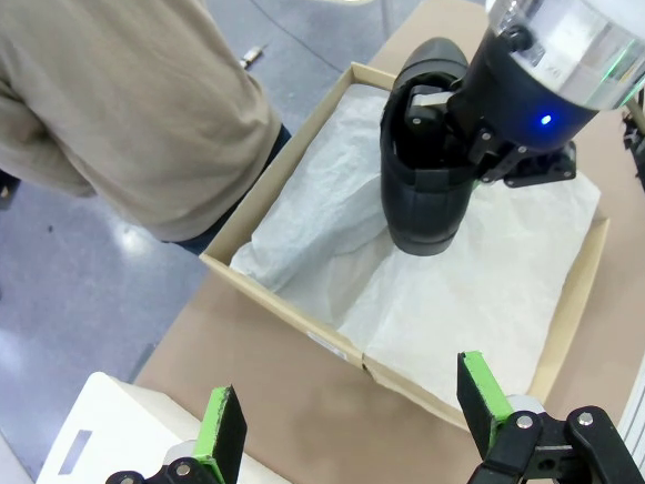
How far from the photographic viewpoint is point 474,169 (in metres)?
0.270

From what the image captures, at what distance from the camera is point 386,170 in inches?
11.82

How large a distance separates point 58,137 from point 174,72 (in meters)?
0.183

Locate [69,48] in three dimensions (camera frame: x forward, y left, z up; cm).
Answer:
(35.7, 28.6, 22.2)

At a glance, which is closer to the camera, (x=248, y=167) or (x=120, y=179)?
(x=120, y=179)

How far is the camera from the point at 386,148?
11.70 inches

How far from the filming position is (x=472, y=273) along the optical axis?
0.408 metres

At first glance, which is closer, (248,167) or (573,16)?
(573,16)

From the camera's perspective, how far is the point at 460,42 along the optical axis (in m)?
0.666

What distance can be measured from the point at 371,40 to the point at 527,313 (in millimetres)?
1856

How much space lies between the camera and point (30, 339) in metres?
1.699

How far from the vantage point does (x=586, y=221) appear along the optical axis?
44.8cm

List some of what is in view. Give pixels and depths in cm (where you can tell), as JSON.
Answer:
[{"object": "box", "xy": [293, 299]}, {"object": "shoe", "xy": [426, 188], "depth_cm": 27.0}]

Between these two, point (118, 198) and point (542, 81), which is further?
point (118, 198)

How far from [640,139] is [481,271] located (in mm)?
242

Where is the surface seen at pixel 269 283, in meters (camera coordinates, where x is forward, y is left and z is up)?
(0.420, 0.056, -0.044)

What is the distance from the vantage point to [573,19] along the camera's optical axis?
115mm

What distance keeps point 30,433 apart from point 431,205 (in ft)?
7.267
